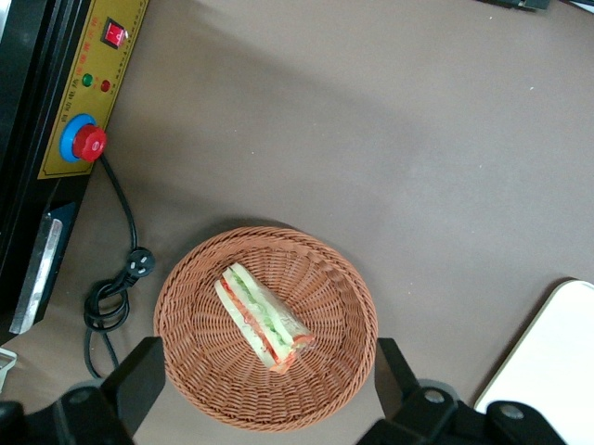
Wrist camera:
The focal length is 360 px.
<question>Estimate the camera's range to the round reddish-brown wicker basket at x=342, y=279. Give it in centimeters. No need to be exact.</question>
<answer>47</answer>
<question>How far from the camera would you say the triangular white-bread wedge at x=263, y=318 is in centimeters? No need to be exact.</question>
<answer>42</answer>
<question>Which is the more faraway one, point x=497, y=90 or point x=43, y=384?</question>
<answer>point x=43, y=384</answer>
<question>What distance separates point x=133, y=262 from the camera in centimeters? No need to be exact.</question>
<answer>48</answer>
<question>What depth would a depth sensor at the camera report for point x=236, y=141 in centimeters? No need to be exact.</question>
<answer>47</answer>
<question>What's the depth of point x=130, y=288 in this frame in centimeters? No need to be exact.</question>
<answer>52</answer>
